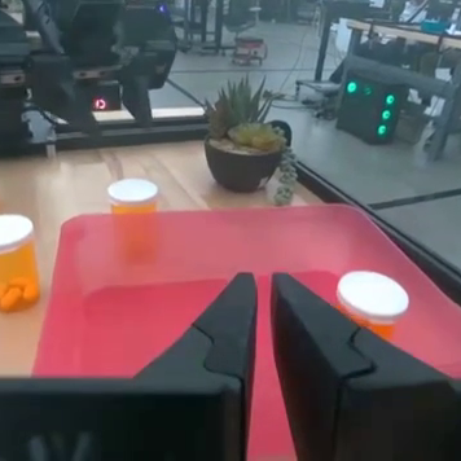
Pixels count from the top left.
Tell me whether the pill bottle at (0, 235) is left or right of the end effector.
left
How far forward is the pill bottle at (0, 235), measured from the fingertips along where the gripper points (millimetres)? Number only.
183
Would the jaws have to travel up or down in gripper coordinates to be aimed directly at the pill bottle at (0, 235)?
down
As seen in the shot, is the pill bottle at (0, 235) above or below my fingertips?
above
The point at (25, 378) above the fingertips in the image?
no
